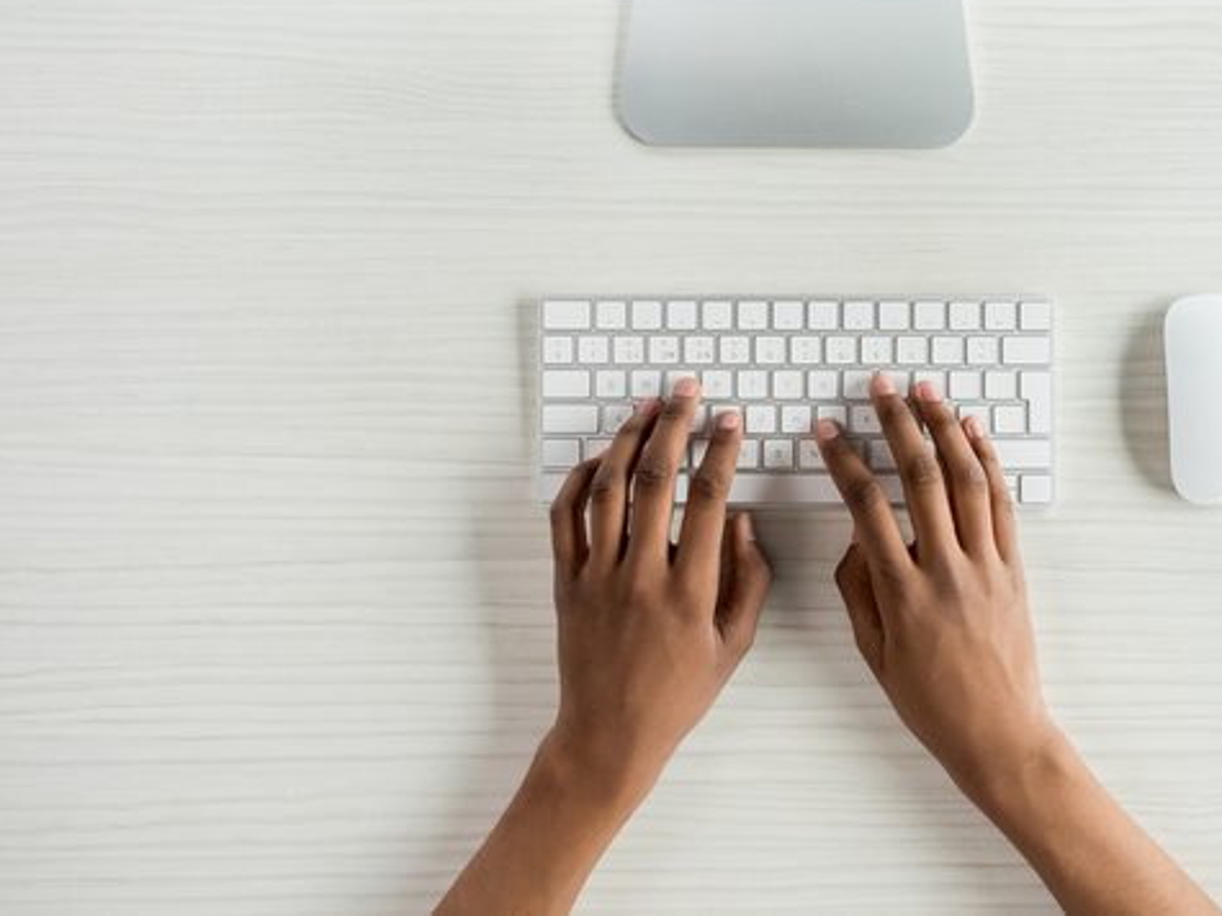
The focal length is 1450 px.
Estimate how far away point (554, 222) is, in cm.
80.7
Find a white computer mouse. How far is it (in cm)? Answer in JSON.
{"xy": [1220, 400], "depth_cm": 78.7}
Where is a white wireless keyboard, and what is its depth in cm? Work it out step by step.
Pixel: (798, 379)
Opposite edges: (541, 374), (1050, 379)
Span in pixels = sqrt((1050 - 541)**2 + (379 - 374)**2) = 509 px
True span ~ 28.1 cm
Depth = focal length * true span / span in pixels = 1450 * 28.1 / 509 = 80.0 cm
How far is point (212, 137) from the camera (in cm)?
80.9
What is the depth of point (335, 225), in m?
0.81
